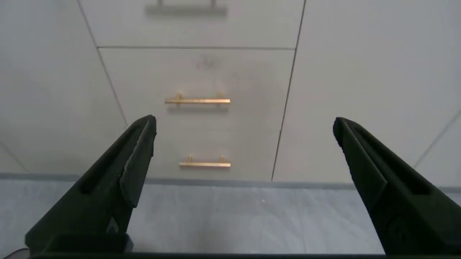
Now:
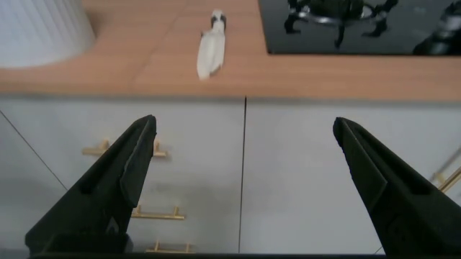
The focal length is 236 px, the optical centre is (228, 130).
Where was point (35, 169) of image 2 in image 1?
[79, 33]
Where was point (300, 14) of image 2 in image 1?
out of view
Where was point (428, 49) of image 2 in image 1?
out of view
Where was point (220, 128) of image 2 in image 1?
out of view
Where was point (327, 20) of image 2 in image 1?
out of view
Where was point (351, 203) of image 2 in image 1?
[398, 95]
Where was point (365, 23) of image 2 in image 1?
out of view
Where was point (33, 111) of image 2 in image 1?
out of view
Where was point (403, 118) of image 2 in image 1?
out of view
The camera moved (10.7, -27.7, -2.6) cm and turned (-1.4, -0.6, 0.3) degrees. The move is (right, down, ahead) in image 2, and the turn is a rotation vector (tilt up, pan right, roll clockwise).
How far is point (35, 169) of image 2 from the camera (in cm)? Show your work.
Same point in image 1: (79, 33)
Lens distortion: small
Corrected for the turn = (79, 33) rotated by (1.4, 0.6, -0.3) degrees = (80, 28)
Parallax in y = 28 − 169 = -141 px
Pixels from centre = 28 − 130 = -102 px
Depth = (focal length × move down − pixels from centre × move ahead) ÷ parallax = (236 × (-27.7) − (-102) × (-2.6)) ÷ (-141) = (-6537.2 − 265.2) ÷ (-141) = -6802.4 ÷ (-141) = 48.2 cm
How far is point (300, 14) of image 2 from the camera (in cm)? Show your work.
Same point in image 1: out of view, so can't triangulate
Depth by eye ≈ 51.8 cm
